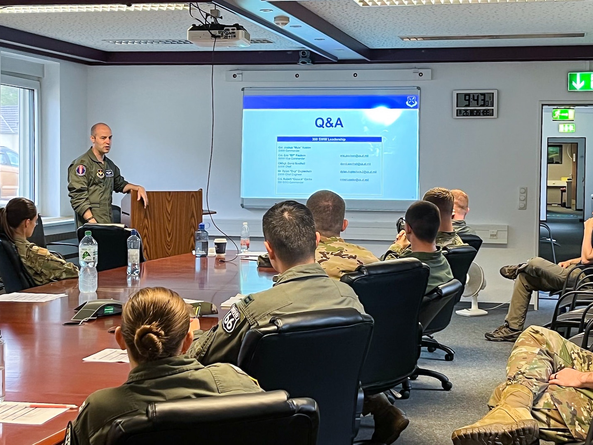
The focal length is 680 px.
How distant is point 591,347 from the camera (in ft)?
10.2

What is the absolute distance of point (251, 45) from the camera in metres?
6.95

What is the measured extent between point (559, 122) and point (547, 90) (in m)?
7.48

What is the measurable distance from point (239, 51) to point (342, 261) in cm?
471

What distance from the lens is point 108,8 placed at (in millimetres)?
5099

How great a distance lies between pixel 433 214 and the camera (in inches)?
150

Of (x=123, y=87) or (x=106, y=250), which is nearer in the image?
(x=106, y=250)

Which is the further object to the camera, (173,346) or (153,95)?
(153,95)

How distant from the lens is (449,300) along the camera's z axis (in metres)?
3.75

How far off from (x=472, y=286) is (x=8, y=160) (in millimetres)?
4855

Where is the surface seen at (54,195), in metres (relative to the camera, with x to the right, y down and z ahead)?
(-2.63, -0.30, 7.48)

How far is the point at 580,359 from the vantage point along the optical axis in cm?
288

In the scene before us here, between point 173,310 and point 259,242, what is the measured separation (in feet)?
19.7

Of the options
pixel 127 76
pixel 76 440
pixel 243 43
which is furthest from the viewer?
pixel 127 76

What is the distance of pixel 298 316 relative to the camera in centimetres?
181

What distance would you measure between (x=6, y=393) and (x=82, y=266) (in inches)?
64.6

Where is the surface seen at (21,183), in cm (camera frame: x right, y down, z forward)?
(-292, -41, 730)

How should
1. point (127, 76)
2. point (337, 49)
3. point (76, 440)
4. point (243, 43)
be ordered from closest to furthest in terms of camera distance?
point (76, 440) < point (243, 43) < point (337, 49) < point (127, 76)

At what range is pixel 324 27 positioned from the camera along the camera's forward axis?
18.6ft

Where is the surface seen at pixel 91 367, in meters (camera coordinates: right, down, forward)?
(-0.62, 0.44, 2.08)

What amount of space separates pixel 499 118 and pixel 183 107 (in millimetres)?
3428

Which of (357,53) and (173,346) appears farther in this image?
(357,53)

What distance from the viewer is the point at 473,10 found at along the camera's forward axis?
16.8 ft
